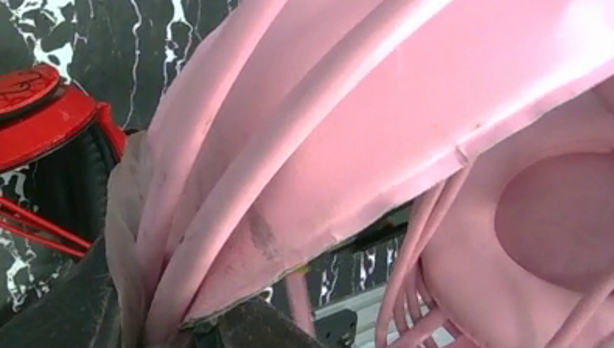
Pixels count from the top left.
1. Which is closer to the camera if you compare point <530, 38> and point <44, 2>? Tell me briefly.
Should be point <530, 38>.
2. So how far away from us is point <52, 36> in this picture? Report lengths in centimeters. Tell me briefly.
Around 38.7 centimeters.
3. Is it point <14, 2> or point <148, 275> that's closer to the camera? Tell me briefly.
Looks like point <148, 275>.
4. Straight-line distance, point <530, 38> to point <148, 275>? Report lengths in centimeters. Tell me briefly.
It comes to 6.1 centimeters.
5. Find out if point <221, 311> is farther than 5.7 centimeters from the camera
Yes.
